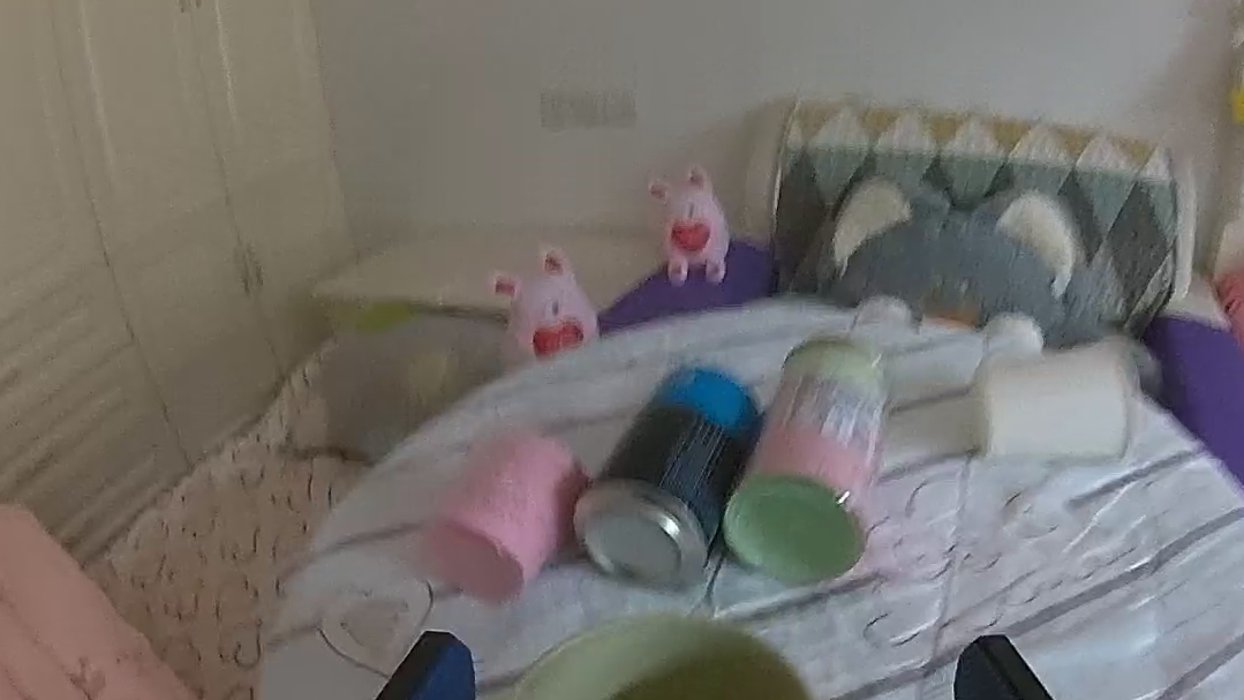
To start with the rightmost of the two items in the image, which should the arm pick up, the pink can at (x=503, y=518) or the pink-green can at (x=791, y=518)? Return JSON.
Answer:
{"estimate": "the pink-green can"}
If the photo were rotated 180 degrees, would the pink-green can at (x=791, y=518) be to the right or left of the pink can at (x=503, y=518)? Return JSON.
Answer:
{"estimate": "left"}
